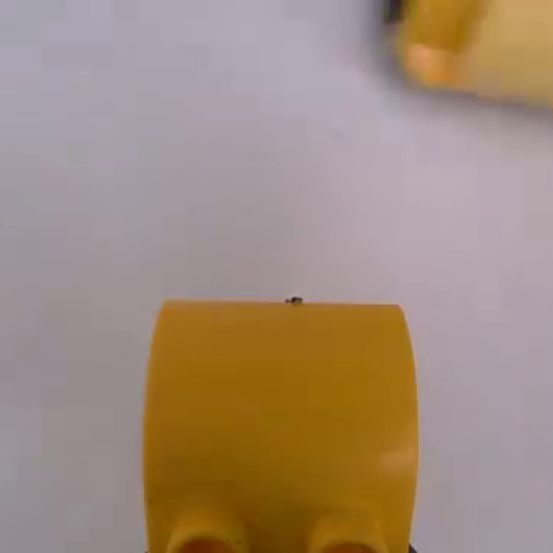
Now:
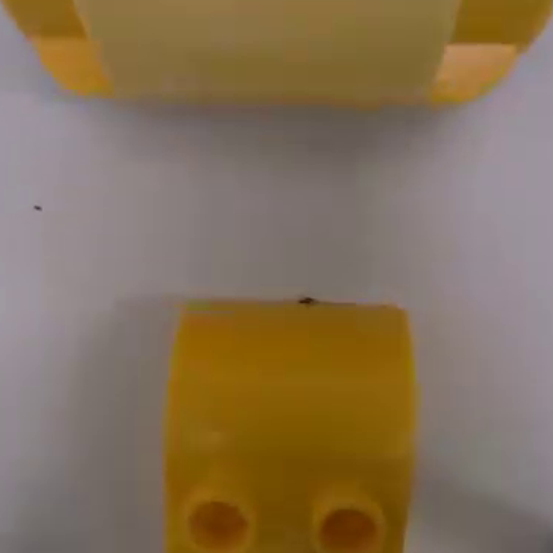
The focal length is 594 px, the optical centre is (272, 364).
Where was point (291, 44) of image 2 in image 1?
[515, 69]
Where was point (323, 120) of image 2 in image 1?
[487, 107]
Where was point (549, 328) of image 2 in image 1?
out of view
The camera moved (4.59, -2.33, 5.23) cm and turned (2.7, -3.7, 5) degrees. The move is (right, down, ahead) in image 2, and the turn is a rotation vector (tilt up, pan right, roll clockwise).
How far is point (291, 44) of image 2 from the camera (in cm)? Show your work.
In image 1: (515, 69)
Lens distortion: small
Corrected for the turn = (515, 69) rotated by (-2.7, 3.7, -5) degrees = (529, 74)
Shift in x = 529 - 291 = 238 px
Pixels from centre = 529 - 272 = 257 px
Depth = (focal length × move right - pixels from centre × move ahead) / shift = (594 × 4.59 - 257 × 5.23) / 238 = (2726.46 - 1344.11) / 238 = 1382.35 / 238 = 5.8 cm
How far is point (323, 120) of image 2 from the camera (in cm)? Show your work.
In image 1: (487, 107)
Lens distortion: small
Corrected for the turn = (487, 107) rotated by (-2.7, 3.7, -5) degrees = (504, 114)
Shift in x = 504 - 323 = 181 px
Pixels from centre = 504 - 272 = 232 px
Depth = (focal length × move right - pixels from centre × move ahead) / shift = (594 × 4.59 - 232 × 5.23) / 181 = (2726.46 - 1213.36) / 181 = 1513.1 / 181 = 8.4 cm
